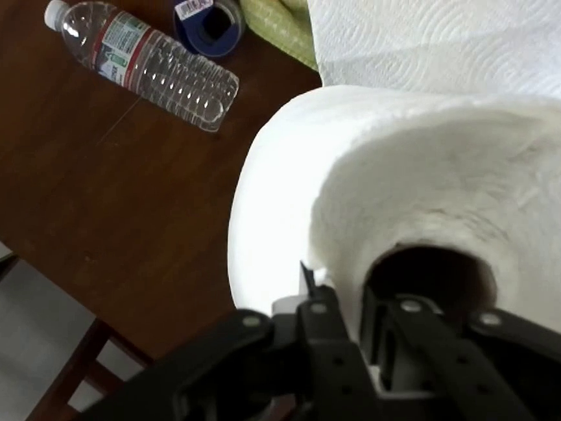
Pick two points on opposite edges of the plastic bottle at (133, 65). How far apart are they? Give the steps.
Physical span ≈ 6.5 cm
Edges: (122, 86), (154, 29)
Apparent span = √((154 - 122)² + (86 - 29)²) = 65 px
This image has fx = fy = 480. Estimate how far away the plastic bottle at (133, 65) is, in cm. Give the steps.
Depth = focal length × physical span / apparent span = 480 × 6.5 / 65 = 48.0 cm
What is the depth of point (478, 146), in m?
0.145
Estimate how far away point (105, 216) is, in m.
0.625
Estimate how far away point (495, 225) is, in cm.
16.2
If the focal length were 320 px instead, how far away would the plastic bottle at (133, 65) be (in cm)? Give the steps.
Depth = focal length × physical span / apparent span = 320 × 6.5 / 65 = 32.0 cm
